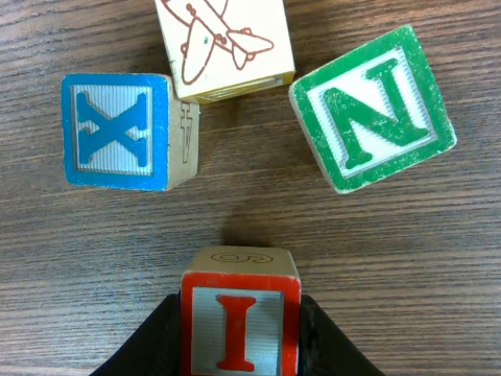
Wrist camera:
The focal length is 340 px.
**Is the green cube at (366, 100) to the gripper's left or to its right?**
Right.

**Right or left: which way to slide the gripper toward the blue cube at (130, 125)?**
Left.

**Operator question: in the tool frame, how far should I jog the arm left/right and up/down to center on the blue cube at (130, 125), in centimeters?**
Left: 2.8 cm and up: 4.9 cm.

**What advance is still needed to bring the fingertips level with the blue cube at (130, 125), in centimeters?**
1.3 cm.

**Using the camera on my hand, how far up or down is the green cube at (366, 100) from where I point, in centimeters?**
Up: 5.7 cm.

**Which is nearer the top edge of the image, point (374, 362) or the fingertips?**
The fingertips.

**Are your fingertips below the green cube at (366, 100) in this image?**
Yes.

